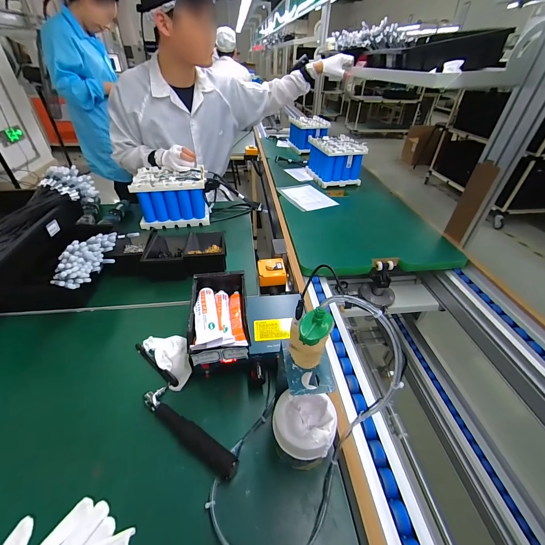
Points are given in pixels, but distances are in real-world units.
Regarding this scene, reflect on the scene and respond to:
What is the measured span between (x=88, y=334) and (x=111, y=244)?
22.6 centimetres

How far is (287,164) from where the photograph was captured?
4.473 feet

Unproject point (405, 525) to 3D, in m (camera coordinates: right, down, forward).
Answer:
(0.171, 0.325, 0.344)

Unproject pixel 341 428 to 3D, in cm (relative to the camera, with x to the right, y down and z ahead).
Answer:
(10.8, 24.4, 41.9)

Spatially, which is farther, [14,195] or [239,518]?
[14,195]

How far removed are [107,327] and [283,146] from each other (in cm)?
139.0

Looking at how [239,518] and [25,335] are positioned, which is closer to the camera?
[239,518]

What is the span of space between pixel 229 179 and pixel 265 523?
2.742 m

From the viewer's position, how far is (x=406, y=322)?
0.996 m

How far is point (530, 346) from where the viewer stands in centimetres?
52.6

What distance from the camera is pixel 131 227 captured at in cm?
103.4

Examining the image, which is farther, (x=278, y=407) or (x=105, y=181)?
(x=105, y=181)

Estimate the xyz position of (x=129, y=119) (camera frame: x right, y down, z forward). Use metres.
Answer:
(-0.501, -0.536, 0.939)

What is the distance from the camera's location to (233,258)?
995 millimetres

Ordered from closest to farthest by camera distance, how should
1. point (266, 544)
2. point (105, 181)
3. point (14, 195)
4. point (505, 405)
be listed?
point (266, 544) → point (14, 195) → point (505, 405) → point (105, 181)

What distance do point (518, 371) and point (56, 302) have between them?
1.007 m

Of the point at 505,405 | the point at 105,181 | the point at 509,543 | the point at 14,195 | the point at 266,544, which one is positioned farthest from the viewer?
the point at 105,181

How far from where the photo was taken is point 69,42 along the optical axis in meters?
1.344

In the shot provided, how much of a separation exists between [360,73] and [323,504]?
124.6 centimetres

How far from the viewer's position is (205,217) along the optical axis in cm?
96.5

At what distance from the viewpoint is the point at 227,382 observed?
0.513 meters

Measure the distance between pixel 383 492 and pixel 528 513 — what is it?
51.2cm

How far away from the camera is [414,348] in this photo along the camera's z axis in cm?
91.8
